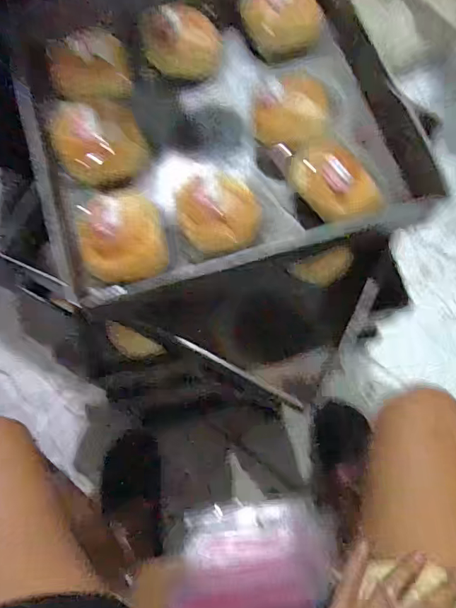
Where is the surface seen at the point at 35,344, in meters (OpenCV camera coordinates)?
(-0.425, 0.090, 1.075)

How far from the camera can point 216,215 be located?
21.12 inches

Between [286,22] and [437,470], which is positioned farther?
[286,22]

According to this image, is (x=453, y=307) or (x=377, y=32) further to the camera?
(x=377, y=32)

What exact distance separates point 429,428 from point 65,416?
2.603 feet

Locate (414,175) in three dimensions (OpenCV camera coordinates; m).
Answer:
(0.464, -0.319, 1.207)

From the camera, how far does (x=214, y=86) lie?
646 mm

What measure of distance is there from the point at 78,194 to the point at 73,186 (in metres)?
0.011

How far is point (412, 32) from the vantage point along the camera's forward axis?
133.6 cm

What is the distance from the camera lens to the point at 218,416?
100.0 centimetres

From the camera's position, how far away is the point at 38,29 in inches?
24.14

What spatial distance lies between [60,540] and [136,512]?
429 mm

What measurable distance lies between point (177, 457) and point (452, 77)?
4.278 feet

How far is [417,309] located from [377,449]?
636mm

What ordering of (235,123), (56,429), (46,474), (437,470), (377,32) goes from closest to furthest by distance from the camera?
(437,470), (46,474), (235,123), (56,429), (377,32)

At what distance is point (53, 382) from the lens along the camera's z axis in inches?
41.66

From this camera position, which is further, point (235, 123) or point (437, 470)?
point (235, 123)

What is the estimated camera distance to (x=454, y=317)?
3.404 ft

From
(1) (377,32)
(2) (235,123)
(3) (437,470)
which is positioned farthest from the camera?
(1) (377,32)

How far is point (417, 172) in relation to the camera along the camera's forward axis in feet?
3.928

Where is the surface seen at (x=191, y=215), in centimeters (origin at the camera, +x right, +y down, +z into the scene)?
(-4.1, -9.8, 54.4)

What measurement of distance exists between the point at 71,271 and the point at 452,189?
101.3cm

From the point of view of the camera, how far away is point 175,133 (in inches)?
24.58
